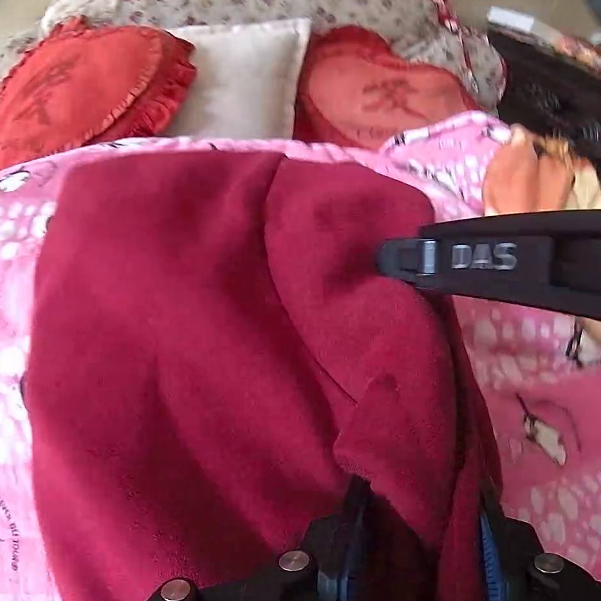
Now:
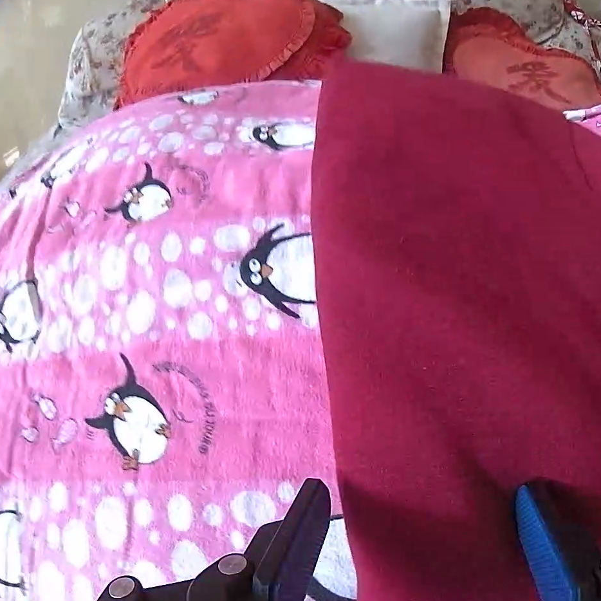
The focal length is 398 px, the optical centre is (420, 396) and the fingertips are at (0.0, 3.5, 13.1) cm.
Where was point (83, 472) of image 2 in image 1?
out of view
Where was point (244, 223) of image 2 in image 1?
[18, 344]
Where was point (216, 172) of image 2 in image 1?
[6, 281]
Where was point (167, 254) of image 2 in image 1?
out of view
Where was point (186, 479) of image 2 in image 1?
[8, 592]
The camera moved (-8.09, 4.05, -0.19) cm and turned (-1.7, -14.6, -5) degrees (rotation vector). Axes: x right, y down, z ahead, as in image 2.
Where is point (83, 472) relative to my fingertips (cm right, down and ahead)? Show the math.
In image 1: out of view, so can't triangulate
Depth by eye: about 13.3 cm
Right of the camera: about -15.7 cm
Down from the camera: about 3.6 cm
From the fingertips = (right, down, depth) - fingertips = (-15.7, 3.6, 13.3) - (0.0, 3.5, 13.1) = (-15.7, 0.1, 0.2) cm
Would closing now pinch that exact spot? no
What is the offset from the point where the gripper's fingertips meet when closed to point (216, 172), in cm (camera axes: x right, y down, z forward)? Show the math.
In image 1: (6, 281)
Lens distortion: too large to triangulate
Depth by eye: about 20.8 cm
Right of the camera: about -13.6 cm
Down from the camera: about -14.9 cm
From the fingertips = (right, down, depth) - fingertips = (-13.6, -14.9, 20.8) - (0.0, 3.5, 13.1) = (-13.6, -18.4, 7.7) cm
Would closing now pinch that exact spot? no
